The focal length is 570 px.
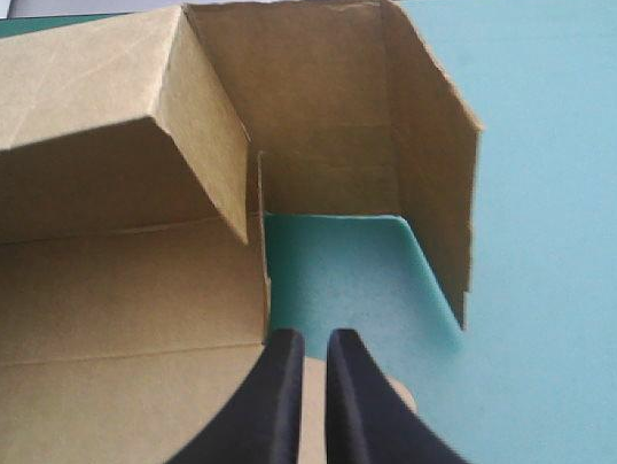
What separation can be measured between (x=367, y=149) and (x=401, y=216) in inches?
3.05

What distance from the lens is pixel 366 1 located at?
27.4cm

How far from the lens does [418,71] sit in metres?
0.270

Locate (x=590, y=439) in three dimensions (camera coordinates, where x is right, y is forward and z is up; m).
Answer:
(0.167, 0.343, -0.123)

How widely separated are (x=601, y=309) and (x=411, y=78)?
0.697ft

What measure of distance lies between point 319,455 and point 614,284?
22.4 cm

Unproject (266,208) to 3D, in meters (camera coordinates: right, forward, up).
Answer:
(-0.032, 0.434, 0.018)

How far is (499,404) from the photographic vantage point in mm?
358

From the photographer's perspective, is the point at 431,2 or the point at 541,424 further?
the point at 431,2

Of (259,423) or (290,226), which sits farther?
(290,226)

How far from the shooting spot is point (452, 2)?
0.515 m

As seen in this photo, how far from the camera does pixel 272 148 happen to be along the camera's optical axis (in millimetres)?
370

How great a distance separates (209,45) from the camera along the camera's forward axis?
0.983 ft

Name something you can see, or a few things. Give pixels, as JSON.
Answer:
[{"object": "box", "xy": [92, 294]}]

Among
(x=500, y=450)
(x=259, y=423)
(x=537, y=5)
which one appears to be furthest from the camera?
(x=537, y=5)

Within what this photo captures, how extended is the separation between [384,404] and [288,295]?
0.322 m

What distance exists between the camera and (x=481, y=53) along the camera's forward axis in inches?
19.11

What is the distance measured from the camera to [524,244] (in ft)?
1.321
